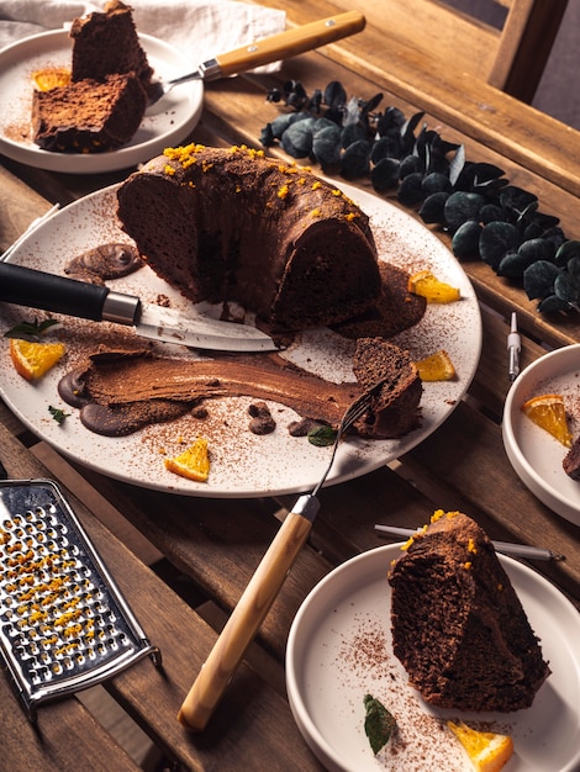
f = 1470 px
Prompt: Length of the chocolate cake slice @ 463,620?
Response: 0.091m

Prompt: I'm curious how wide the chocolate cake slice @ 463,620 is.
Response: 0.063m

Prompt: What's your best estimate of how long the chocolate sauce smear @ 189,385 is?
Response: 0.171m

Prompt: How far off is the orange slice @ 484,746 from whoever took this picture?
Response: 0.677m

